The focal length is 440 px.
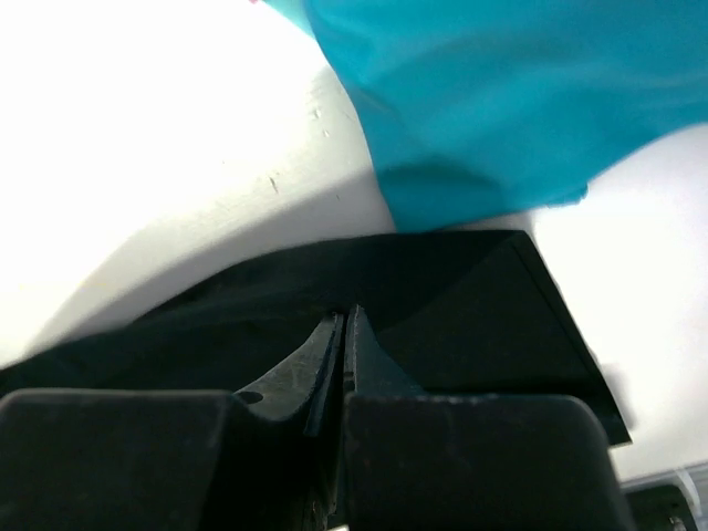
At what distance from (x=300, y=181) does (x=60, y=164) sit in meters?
0.166

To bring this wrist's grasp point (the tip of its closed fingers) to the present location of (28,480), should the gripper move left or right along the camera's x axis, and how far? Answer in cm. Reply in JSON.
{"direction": "left", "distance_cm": 1.8}

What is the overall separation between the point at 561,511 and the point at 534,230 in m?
0.277

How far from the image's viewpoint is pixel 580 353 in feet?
1.057

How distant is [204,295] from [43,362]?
179 mm

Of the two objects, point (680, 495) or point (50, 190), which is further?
point (680, 495)

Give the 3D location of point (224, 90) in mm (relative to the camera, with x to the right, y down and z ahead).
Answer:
(-84, -104, 261)

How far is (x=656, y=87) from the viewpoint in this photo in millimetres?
210

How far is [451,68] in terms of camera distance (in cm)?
21.4

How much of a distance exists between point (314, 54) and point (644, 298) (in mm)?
270

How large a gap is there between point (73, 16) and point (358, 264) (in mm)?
226

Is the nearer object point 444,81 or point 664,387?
point 444,81

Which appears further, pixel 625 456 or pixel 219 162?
pixel 625 456

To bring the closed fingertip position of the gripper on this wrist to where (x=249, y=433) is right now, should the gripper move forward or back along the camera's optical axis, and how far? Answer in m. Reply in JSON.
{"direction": "back", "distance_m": 0.109}

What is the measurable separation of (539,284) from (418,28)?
18.7 cm

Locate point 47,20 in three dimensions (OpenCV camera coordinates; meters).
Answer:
(-0.185, -0.142, 0.252)

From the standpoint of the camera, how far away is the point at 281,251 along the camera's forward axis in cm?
30.8

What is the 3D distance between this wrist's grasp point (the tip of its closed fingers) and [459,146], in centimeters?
13.9

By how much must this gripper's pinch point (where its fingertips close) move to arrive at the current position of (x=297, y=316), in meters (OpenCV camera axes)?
(-0.044, 0.022, 0.177)

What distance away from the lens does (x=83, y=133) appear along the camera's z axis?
28.1cm

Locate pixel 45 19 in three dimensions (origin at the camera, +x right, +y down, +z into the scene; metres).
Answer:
(-0.185, -0.142, 0.251)

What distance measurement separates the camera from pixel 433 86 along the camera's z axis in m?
0.223

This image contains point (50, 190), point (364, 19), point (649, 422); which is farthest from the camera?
point (649, 422)

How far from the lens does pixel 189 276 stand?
1.065ft

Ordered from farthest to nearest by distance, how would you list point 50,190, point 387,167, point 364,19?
point 50,190
point 387,167
point 364,19

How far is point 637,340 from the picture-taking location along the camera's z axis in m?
0.315

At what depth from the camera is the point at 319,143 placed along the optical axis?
0.271 metres
